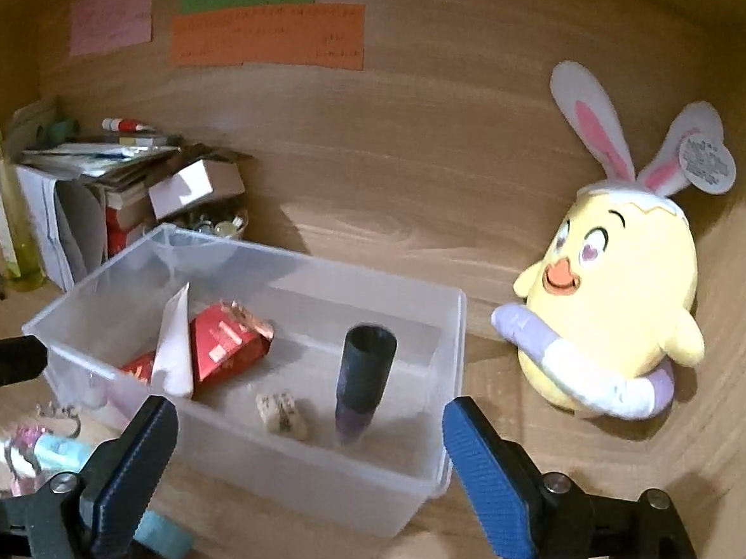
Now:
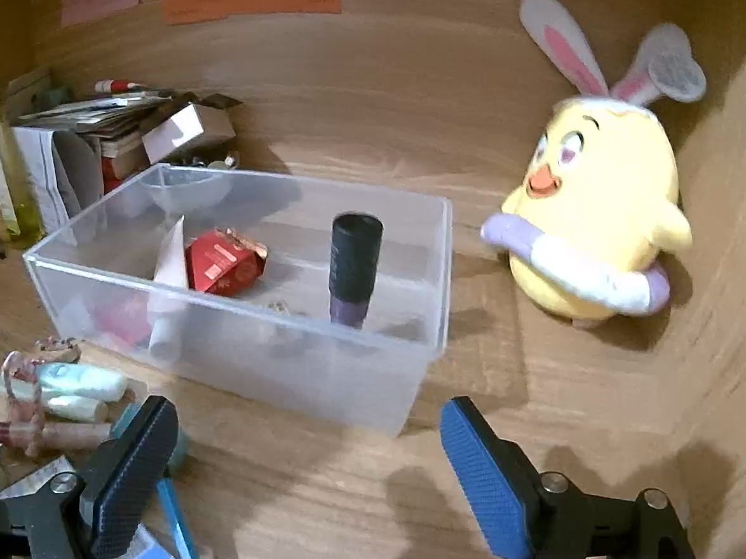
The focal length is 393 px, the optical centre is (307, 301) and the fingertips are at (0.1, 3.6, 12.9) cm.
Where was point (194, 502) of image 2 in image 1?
out of view
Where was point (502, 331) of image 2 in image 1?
[504, 425]
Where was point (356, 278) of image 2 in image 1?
[365, 394]
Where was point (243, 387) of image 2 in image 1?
[244, 481]
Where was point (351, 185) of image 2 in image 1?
[365, 268]
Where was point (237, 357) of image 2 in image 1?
[239, 451]
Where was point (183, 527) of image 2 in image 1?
out of view
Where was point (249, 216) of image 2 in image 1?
[256, 281]
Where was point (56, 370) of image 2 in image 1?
[57, 445]
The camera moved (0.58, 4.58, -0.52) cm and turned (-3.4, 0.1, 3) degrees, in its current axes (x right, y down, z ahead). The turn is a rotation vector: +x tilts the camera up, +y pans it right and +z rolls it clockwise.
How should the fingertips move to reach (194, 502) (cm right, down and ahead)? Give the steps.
Same point in image 1: out of view, so can't triangulate
Depth by eye ≈ 17.2 cm
Right of the camera ≈ -5.6 cm
Down from the camera ≈ 10.1 cm
From the fingertips = (right, down, depth) − fingertips = (-5.6, 10.1, 17.2) − (0.1, 3.6, 12.9) = (-5.7, 6.5, 4.3) cm
Would closing now pinch that exact spot? no
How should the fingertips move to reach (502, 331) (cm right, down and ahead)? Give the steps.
Same point in image 1: (504, 425)
Lens distortion: too large to triangulate
Depth by eye ≈ 26.7 cm
Right of the camera ≈ 14.5 cm
Down from the camera ≈ 2.3 cm
From the fingertips = (right, down, depth) − fingertips = (14.5, 2.3, 26.7) − (0.1, 3.6, 12.9) = (14.4, -1.3, 13.8) cm
Would closing now pinch that exact spot? no
